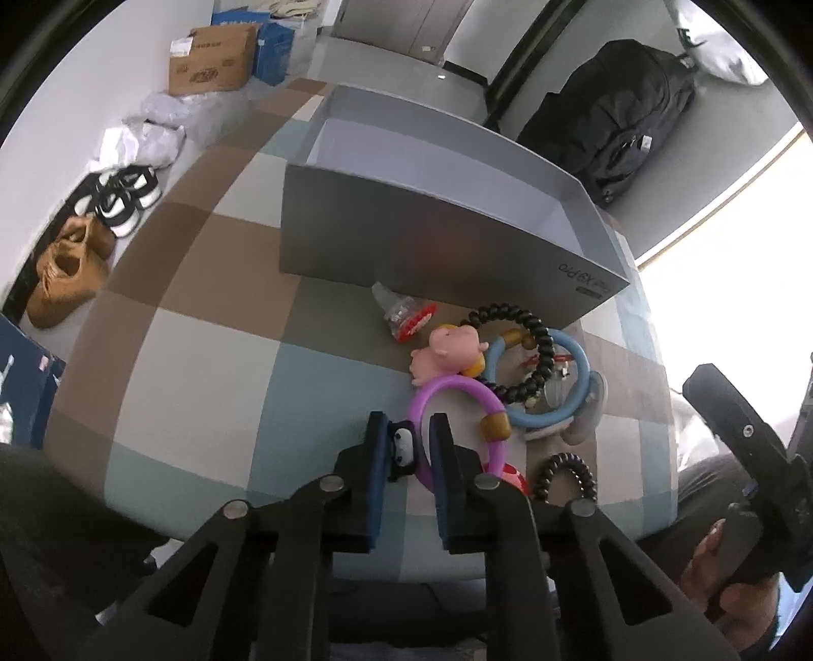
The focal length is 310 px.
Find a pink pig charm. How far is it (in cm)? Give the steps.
Pixel: (456, 350)
Opposite edges: (412, 358), (488, 344)
Apparent span = sqrt((488 - 412)^2 + (358 - 344)^2) = 77 px
True span ≈ 3.4 cm
Depth = focal length * true span / apparent span = 310 * 3.4 / 77 = 13.7 cm
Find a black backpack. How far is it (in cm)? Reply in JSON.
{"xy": [625, 131], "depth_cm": 31.0}
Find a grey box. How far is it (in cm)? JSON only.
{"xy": [402, 193], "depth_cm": 10.0}
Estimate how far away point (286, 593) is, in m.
0.04
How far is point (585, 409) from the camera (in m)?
0.14
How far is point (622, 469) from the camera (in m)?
0.17
